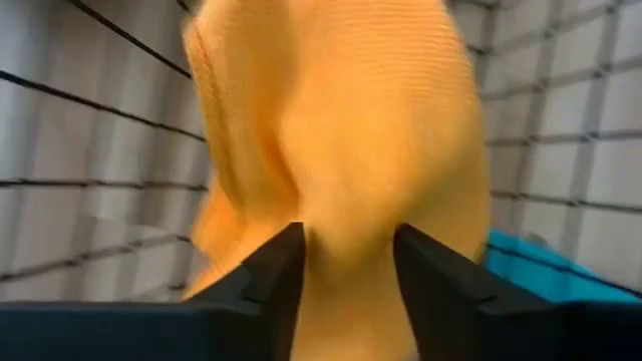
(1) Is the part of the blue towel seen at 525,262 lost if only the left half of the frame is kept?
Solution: Yes
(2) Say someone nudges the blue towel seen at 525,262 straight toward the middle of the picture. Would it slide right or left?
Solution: Left
